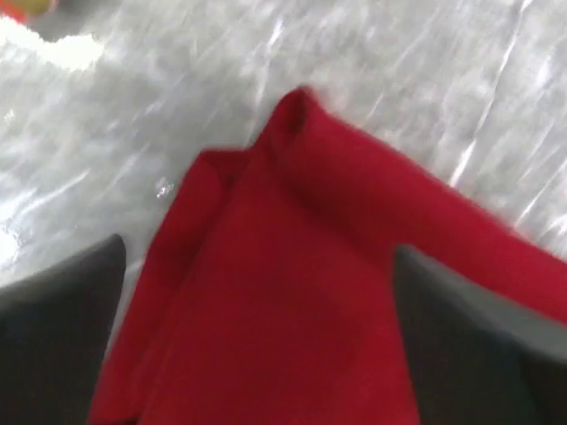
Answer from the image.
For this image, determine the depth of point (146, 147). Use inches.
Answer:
I'd estimate 8.3 inches.
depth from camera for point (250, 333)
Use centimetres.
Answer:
It's about 23.7 centimetres away.
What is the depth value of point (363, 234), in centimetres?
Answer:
It's about 24.6 centimetres away.
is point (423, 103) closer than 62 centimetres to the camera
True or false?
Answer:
true
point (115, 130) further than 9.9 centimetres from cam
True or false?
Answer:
true
